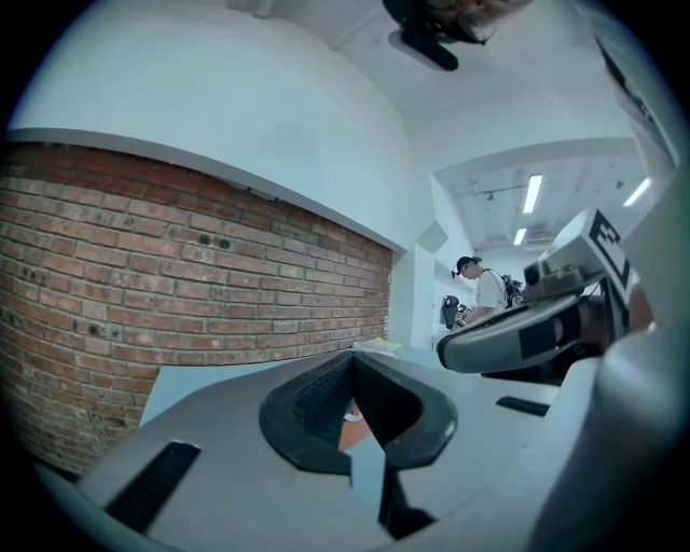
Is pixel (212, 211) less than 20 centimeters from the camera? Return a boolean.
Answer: false
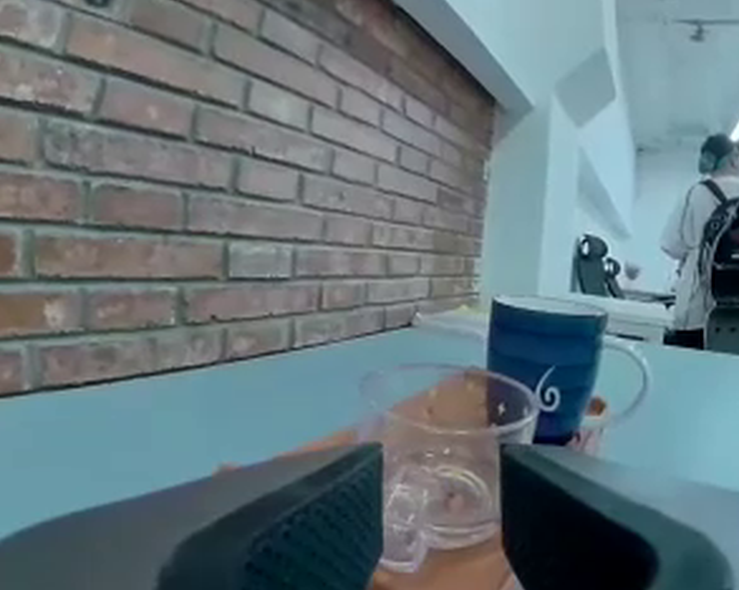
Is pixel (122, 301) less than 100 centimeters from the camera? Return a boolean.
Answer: true
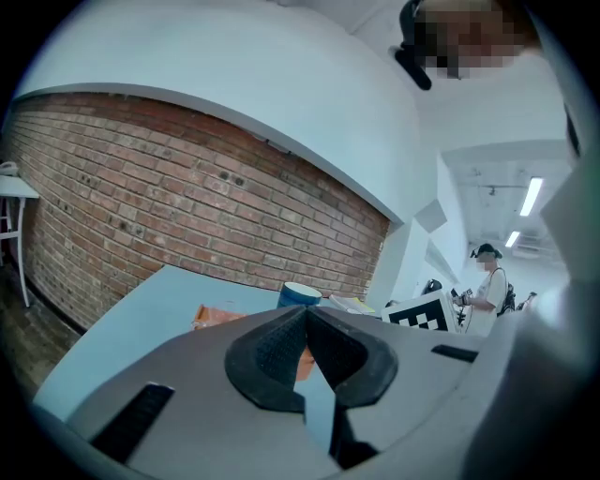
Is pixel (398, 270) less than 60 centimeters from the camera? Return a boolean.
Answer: false
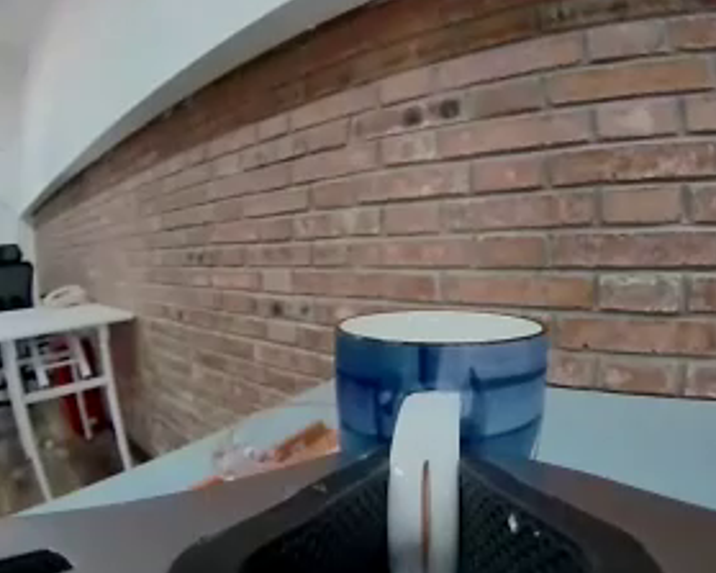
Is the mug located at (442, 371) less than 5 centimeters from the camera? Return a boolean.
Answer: false
